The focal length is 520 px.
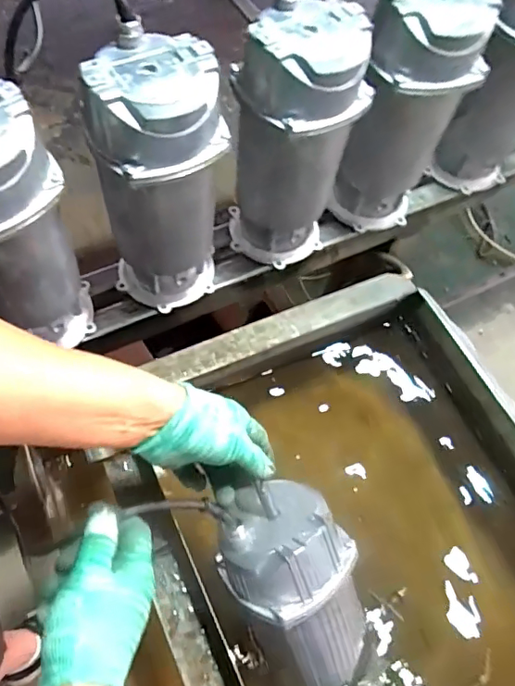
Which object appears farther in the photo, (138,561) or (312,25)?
(312,25)

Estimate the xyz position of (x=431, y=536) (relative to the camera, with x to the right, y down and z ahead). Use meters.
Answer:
(0.255, 0.286, 0.782)

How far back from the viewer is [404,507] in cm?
80.0

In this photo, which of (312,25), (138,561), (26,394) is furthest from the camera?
(312,25)

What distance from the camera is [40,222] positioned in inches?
17.63

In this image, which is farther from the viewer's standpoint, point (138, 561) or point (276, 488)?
point (276, 488)

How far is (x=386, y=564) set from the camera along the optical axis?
0.785 metres

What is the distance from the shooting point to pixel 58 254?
0.498m

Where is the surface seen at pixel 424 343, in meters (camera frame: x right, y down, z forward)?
(0.245, 0.001, 0.779)

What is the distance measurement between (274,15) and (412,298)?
0.413m

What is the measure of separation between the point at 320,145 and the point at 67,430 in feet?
1.263

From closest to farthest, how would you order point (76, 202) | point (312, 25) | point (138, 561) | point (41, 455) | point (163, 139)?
1. point (138, 561)
2. point (163, 139)
3. point (312, 25)
4. point (41, 455)
5. point (76, 202)

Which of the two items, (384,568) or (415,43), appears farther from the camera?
(384,568)

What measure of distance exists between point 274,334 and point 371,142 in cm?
26.7

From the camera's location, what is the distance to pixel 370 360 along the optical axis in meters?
0.749

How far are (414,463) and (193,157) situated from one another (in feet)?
1.871

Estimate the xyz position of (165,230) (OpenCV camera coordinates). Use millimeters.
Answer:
(-96, -117, 532)

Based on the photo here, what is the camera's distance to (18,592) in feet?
3.731

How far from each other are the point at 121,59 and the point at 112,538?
1.346ft

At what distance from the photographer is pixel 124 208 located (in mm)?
503

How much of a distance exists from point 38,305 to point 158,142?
8.36 inches

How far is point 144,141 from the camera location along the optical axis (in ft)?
1.490

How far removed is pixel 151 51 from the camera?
46.0cm
